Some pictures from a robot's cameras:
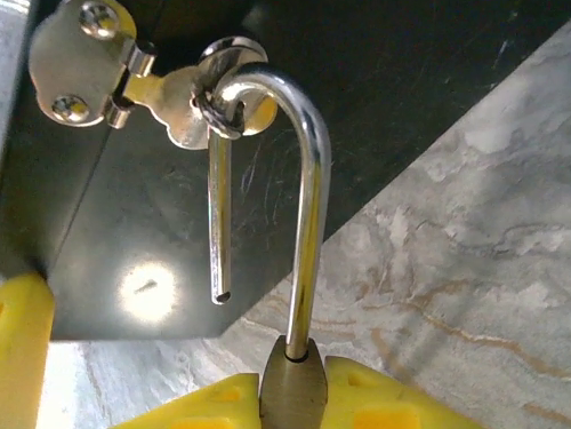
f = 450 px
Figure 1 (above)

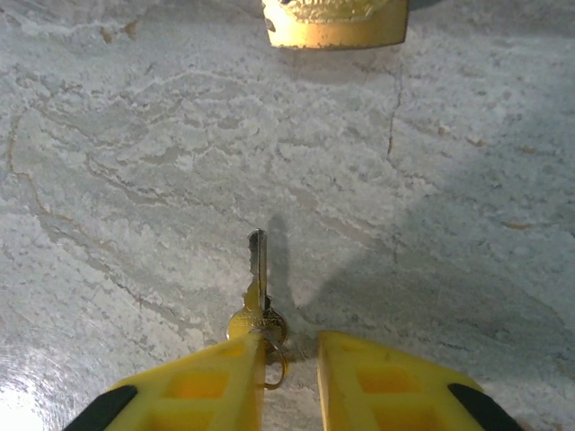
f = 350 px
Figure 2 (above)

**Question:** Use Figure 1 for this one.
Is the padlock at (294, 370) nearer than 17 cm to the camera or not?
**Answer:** yes

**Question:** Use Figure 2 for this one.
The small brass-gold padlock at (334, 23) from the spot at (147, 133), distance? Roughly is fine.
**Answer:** 6 cm

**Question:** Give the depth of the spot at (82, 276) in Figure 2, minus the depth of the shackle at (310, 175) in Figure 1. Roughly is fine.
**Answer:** 5 cm

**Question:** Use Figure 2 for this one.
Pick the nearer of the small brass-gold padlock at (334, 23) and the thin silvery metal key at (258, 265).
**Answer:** the small brass-gold padlock

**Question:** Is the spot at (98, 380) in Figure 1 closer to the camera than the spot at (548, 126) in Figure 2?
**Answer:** no

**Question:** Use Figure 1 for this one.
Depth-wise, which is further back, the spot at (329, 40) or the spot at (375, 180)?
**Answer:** the spot at (375, 180)

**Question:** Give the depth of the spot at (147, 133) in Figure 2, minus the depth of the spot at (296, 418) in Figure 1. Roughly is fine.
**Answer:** 3 cm

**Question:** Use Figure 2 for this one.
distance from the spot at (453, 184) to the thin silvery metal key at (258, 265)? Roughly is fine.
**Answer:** 5 cm

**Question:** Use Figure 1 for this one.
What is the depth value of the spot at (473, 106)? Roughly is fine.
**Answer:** 10 cm

